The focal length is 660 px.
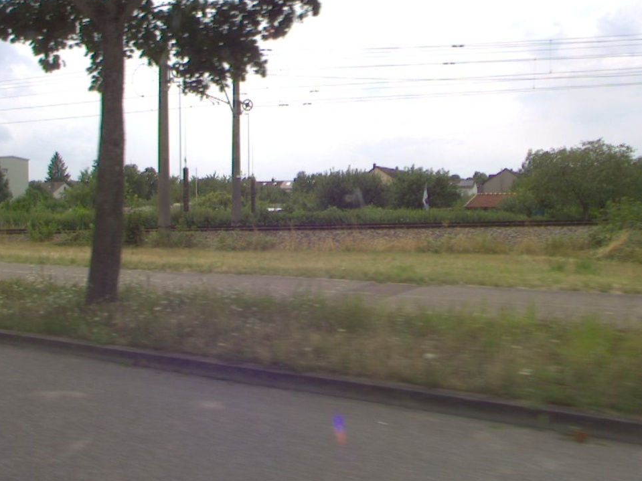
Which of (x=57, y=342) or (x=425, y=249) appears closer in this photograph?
(x=57, y=342)

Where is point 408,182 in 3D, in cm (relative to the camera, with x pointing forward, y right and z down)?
(4782, 626, -402)

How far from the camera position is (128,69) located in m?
9.01

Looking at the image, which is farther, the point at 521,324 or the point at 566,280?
the point at 566,280

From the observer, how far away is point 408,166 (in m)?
50.4

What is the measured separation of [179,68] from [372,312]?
5.14 m

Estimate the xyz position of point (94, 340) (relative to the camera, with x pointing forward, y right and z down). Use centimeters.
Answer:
(741, -258, 108)

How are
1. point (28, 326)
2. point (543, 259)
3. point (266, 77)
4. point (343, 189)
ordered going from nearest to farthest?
point (28, 326) < point (266, 77) < point (543, 259) < point (343, 189)

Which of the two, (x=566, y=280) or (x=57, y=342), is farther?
(x=566, y=280)

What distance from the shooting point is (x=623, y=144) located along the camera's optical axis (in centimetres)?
4103

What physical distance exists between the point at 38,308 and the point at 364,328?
4.93m

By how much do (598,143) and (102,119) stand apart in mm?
38480

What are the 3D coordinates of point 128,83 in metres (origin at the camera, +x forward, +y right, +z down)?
(9.14, -2.73, -2.14)

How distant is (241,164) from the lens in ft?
108

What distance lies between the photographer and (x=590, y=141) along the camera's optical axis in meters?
42.2

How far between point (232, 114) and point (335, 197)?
49.2ft

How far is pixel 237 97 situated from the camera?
32600 mm

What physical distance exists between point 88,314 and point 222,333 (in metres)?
2.37

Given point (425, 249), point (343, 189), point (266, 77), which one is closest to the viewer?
point (266, 77)

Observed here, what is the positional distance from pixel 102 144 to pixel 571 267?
41.1 ft

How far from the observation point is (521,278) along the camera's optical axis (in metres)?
12.5

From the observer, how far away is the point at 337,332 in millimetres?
7322

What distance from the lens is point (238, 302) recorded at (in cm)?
901
